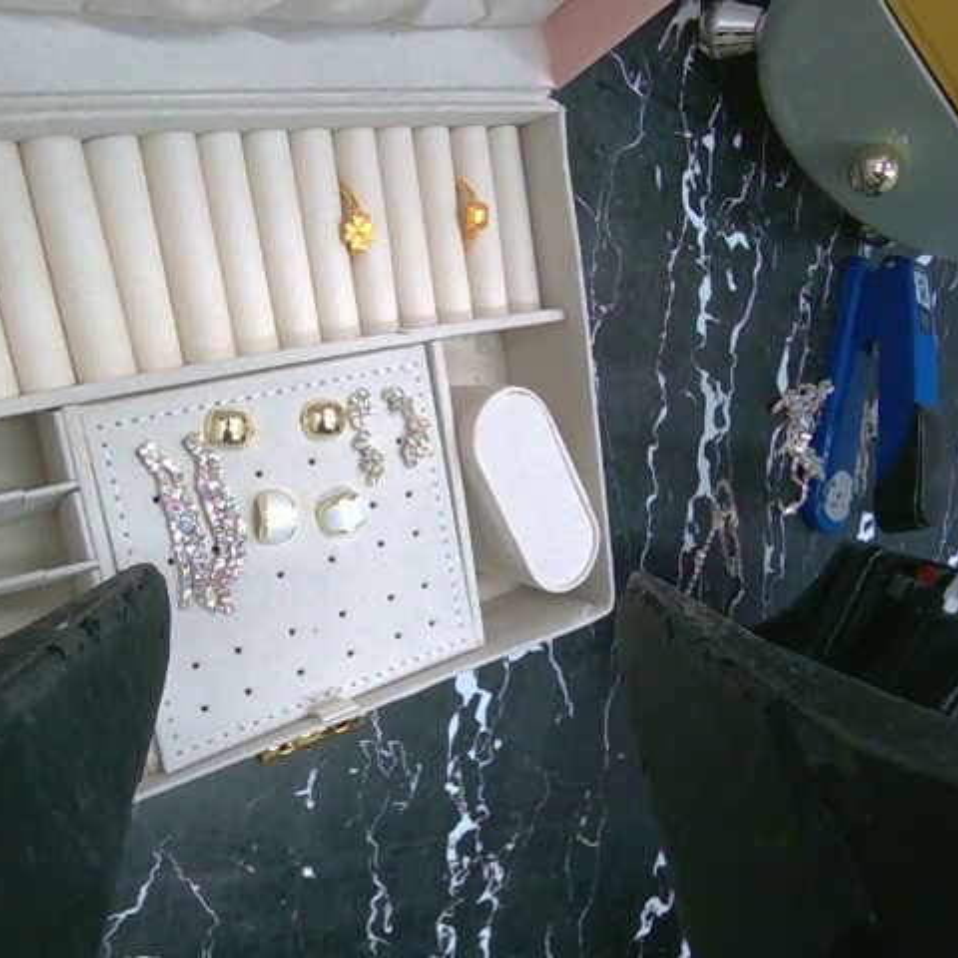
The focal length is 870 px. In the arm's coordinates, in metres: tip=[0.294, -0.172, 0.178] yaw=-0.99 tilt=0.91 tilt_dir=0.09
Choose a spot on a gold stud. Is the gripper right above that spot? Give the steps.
Gold stud: at (228, 430)
Going straight down, the gripper lands at: (215, 524)
Gap right in the image ≈ 0.004 m
Gap up in the image ≈ 0.025 m
Image right, in the arm's axes = (cos(yaw), sin(yaw)) = (cos(-0.99), sin(-0.99)) = (0.549, -0.836)
Image up, in the arm's axes = (-sin(yaw), cos(yaw)) = (0.836, 0.549)
Move = gap right · image right + gap up · image up = 0.004 · (0.549, -0.836) + 0.025 · (0.836, 0.549) = (0.023, 0.010) m
Goal = tip + move = (0.294, -0.172) + (0.023, 0.010) = (0.317, -0.162) m
Length of the move = √(0.023² + 0.010²) = 0.025 m
Lined up (within 0.02 m)? 0.025 ≥ 0.02, so no
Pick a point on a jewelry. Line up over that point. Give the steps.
Jewelry: at (416, 428)
Going straight down, the gripper lands at: (215, 524)
Gap right in the image ≈ 0.062 m
Gap up in the image ≈ 0.024 m
Image right, in the arm's axes = (cos(yaw), sin(yaw)) = (cos(-0.99), sin(-0.99)) = (0.549, -0.836)
Image up, in the arm's axes = (-sin(yaw), cos(yaw)) = (0.836, 0.549)
Move = gap right · image right + gap up · image up = 0.062 · (0.549, -0.836) + 0.024 · (0.836, 0.549) = (0.054, -0.039) m
Goal = tip + move = (0.294, -0.172) + (0.054, -0.039) = (0.348, -0.211) m
Length of the move = √(0.054² + (-0.039)²) = 0.067 m
Lined up to begin with (within 0.02 m)? 0.067 ≥ 0.02, so no
